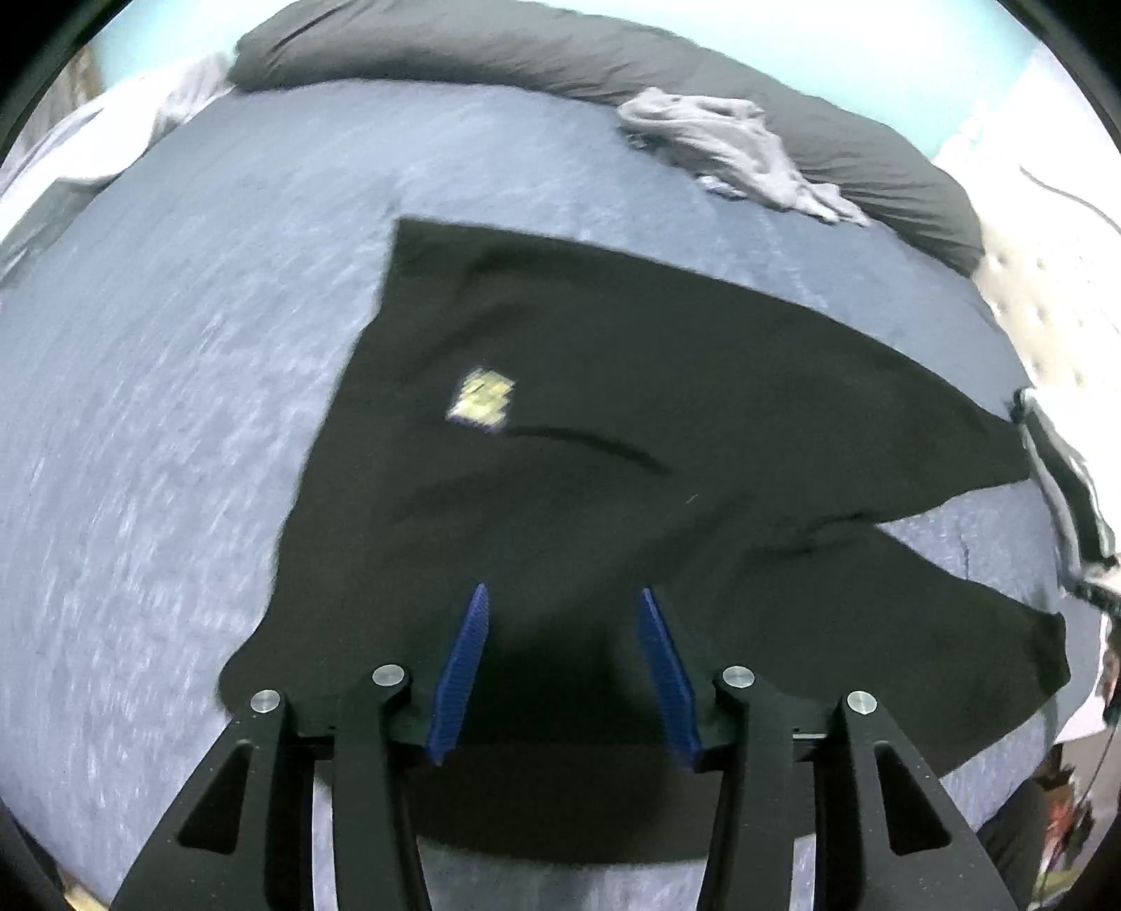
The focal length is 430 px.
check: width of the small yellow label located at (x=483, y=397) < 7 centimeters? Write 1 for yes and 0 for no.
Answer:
1
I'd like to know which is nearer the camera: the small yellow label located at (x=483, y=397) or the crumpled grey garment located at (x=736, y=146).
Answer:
the small yellow label
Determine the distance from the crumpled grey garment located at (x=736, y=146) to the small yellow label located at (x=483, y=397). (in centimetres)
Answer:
58.0 centimeters
